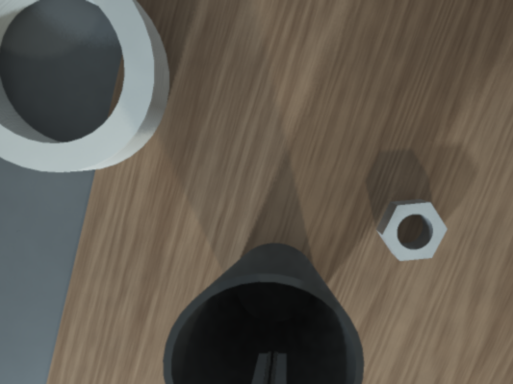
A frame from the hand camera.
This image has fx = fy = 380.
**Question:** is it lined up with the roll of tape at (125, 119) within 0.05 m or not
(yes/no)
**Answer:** no

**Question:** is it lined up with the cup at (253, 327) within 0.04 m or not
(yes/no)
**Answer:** yes

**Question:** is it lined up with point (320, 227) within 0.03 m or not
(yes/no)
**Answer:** no

